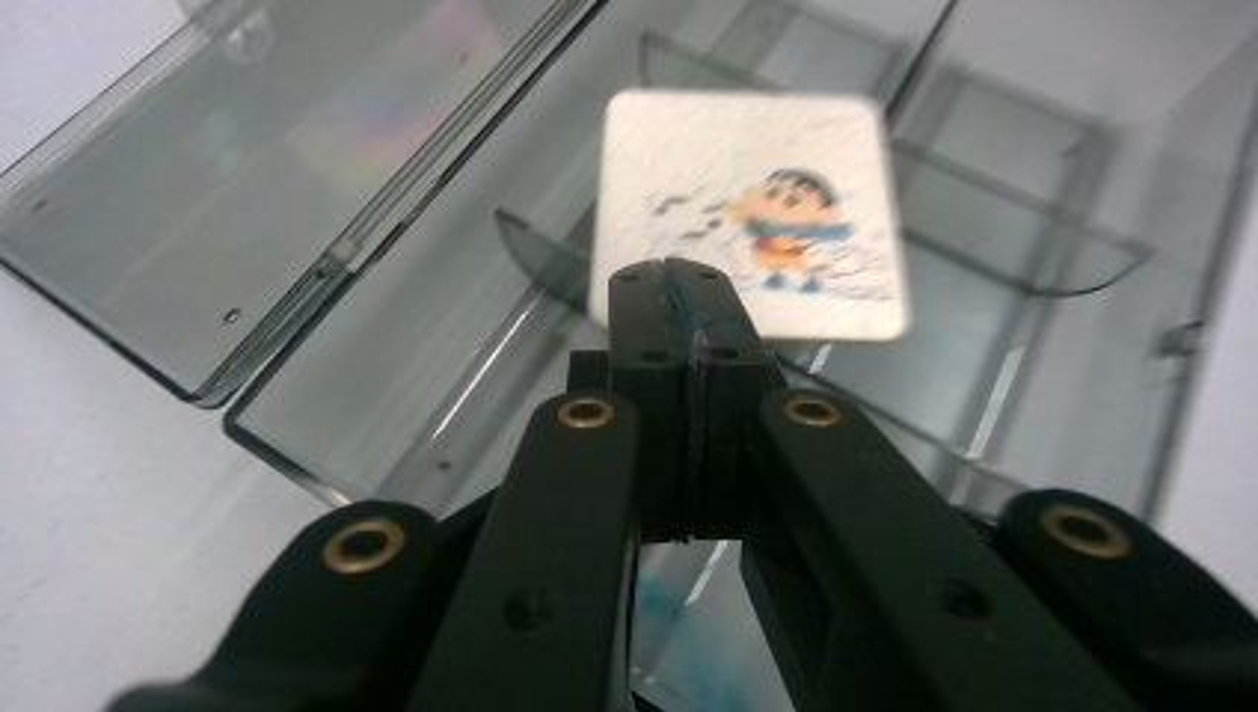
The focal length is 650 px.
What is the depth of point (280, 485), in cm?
13.7
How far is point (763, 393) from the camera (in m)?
0.083
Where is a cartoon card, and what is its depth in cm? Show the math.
Position in the image: (746, 188)
Edges: (596, 210), (896, 219)
Span in pixels = √((896 − 596)² + (219 − 210)²) = 300 px
Real span ≈ 5.8 cm
Distance = focal length × real span / span in pixels = 650 × 5.8 / 300 = 12.6 cm
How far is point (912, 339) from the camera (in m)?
0.149
